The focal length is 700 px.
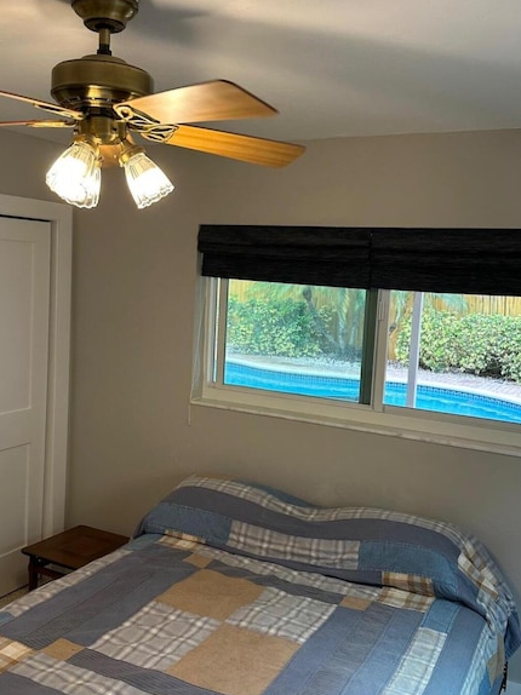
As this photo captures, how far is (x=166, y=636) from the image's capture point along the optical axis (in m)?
2.25

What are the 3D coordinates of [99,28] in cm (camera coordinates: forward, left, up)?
(157, 36, 72)

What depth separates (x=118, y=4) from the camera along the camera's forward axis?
4.95 ft

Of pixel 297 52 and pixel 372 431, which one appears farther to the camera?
pixel 372 431

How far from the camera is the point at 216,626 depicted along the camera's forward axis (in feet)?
7.64

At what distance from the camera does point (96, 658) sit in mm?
2089

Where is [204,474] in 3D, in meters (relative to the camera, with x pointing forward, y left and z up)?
(3.37, 0.27, -0.60)

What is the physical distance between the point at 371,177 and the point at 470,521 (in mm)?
1451

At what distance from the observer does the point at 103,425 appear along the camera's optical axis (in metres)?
3.64

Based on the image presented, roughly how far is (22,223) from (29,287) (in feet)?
1.03

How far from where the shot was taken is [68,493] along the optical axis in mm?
3777

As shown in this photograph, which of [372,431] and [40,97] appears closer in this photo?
[40,97]

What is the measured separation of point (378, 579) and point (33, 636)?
1.23 metres

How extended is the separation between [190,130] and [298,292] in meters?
1.69

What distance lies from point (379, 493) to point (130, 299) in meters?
1.52

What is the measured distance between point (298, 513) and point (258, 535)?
19 centimetres

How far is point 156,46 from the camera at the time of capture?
1.86 m

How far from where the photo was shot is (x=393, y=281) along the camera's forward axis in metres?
2.91

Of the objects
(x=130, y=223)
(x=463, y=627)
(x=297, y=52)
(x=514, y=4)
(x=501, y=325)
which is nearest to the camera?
(x=514, y=4)

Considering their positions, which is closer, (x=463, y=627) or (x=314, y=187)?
(x=463, y=627)

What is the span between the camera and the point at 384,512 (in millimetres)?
2831

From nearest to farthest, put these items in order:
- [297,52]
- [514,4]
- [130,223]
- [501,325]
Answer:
[514,4]
[297,52]
[501,325]
[130,223]

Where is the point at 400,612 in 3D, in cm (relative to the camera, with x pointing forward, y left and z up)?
(246, -48, -91)
